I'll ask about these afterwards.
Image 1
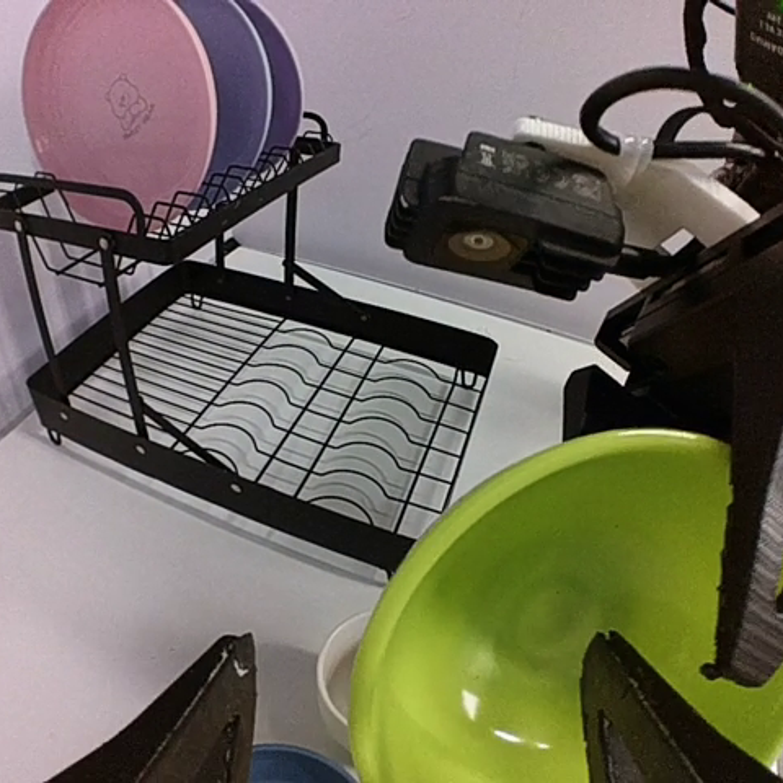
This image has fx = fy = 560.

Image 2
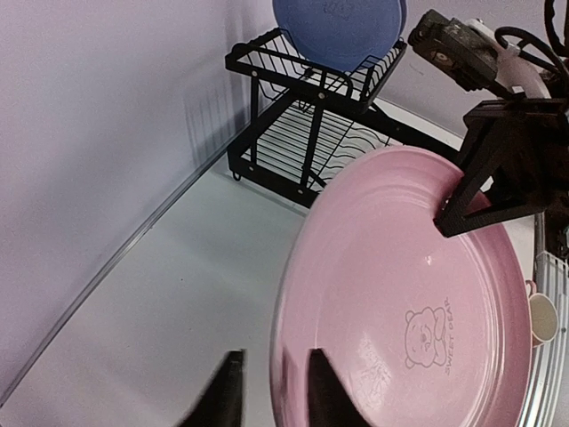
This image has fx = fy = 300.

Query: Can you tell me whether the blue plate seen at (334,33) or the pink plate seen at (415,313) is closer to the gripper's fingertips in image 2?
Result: The pink plate
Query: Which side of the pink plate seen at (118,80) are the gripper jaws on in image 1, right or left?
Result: Right
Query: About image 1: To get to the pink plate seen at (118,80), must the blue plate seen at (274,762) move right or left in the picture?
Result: Left
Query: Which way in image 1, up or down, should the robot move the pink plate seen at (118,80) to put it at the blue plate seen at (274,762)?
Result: Down
